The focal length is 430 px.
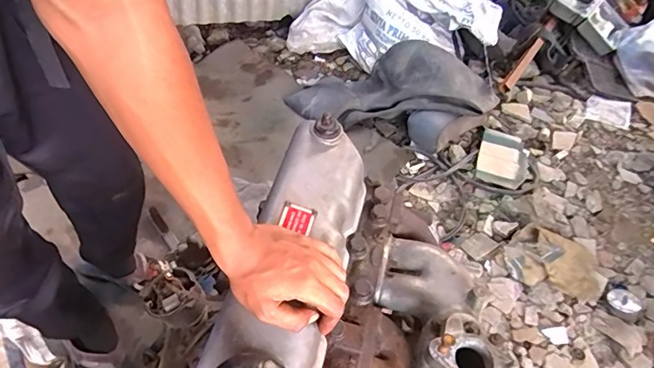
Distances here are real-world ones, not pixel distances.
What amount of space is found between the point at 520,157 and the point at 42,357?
147.3 centimetres

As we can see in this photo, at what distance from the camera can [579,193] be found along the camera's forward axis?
1413 mm

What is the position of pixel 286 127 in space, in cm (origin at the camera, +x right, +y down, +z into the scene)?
(-14.5, -19.8, 152.0)

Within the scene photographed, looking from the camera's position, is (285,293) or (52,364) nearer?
(285,293)

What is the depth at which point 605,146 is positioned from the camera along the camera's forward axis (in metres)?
1.572

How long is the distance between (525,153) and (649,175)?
37.3 cm

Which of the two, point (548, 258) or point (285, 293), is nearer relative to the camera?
point (285, 293)

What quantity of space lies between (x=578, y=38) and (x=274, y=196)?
180.4 cm

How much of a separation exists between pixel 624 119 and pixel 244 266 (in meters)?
1.773

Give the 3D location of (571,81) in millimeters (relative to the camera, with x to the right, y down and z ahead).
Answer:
(998, -422, 1834)

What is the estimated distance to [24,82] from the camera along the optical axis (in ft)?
1.631

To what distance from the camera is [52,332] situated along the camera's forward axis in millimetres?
915

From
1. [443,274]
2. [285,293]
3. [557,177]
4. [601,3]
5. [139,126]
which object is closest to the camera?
[139,126]

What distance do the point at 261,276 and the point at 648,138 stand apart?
5.629 feet

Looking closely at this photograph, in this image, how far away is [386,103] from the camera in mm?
1525

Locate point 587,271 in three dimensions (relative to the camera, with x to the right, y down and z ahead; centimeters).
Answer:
(68.0, 22.9, 119.2)

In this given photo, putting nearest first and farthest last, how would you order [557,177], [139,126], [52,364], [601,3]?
[139,126], [52,364], [557,177], [601,3]

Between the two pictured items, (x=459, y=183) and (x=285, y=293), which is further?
(x=459, y=183)

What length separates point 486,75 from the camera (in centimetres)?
167.8

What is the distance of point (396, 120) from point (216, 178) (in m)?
1.358

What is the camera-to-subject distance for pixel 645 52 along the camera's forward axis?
5.851 ft

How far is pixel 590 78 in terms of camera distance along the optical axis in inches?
68.93

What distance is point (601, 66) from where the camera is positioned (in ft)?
5.884
